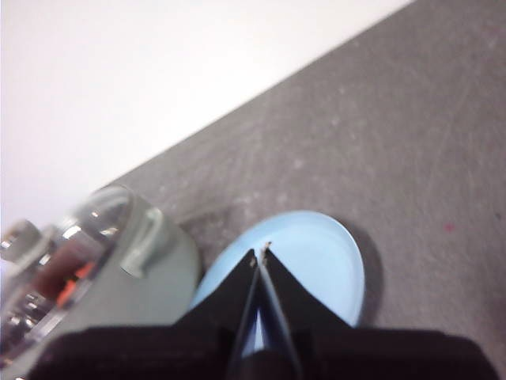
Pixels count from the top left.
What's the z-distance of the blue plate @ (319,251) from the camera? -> 366 mm
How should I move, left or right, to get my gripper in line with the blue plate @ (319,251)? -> right
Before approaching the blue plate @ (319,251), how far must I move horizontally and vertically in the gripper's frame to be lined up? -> right 62 mm / down 120 mm
